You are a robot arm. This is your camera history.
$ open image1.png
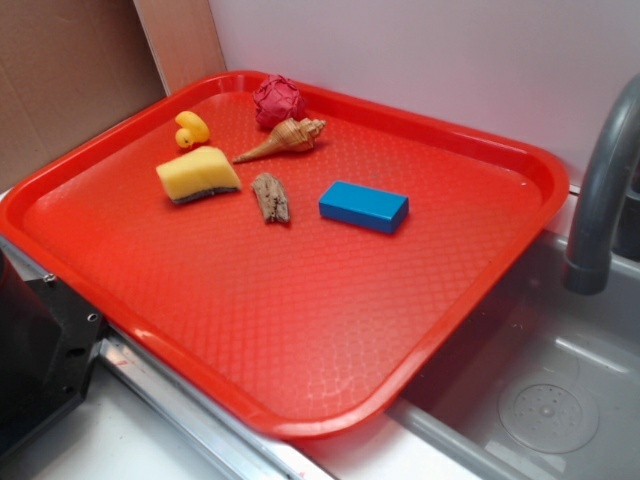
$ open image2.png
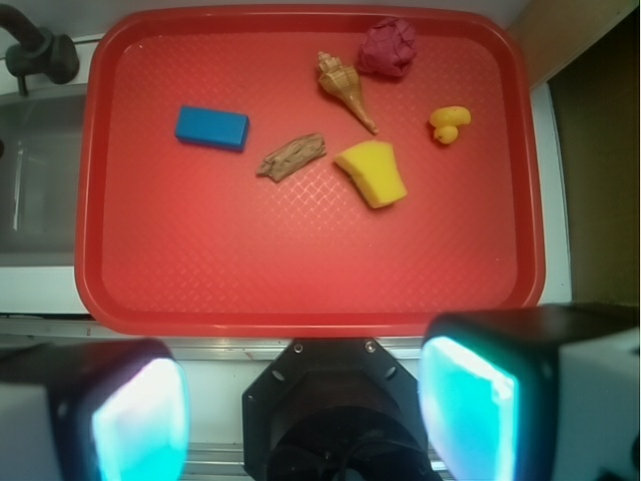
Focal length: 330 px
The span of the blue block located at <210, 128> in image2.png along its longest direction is 6.2 cm.
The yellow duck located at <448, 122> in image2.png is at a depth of 27.9 cm.
